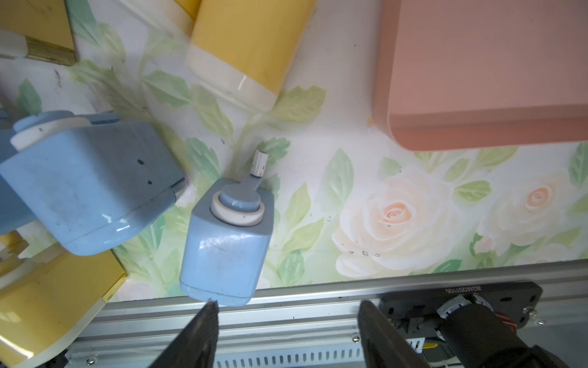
- If you cut out the yellow sharpener seen at column 58, row 286 and the light blue pencil sharpener seen at column 231, row 220 and pasted them in a row keeping their left-to-right order, which would be leftmost, the yellow sharpener seen at column 58, row 286 or the light blue pencil sharpener seen at column 231, row 220?
- The yellow sharpener
- When pixel columns are numbered from the left, which object has the smaller column index, the light blue pencil sharpener seen at column 231, row 220 or the yellow sharpener seen at column 58, row 286?
- The yellow sharpener
